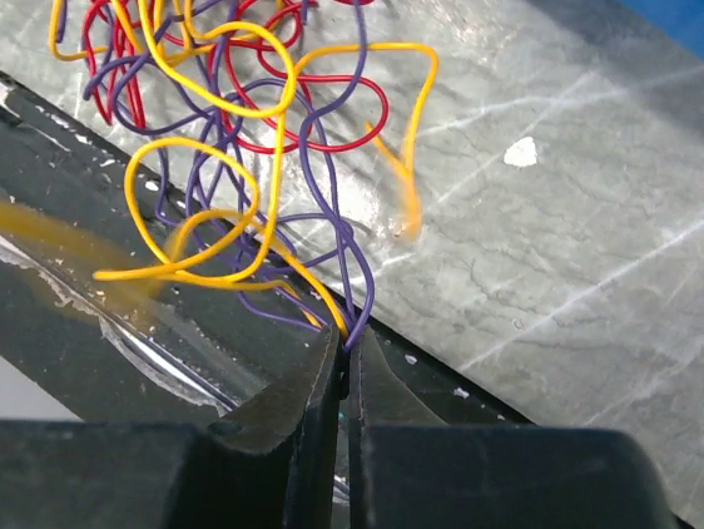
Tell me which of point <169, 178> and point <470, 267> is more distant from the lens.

point <169, 178>

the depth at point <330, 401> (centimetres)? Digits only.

9.7

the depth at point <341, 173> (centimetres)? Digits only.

17.1

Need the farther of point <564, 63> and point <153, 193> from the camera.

point <153, 193>

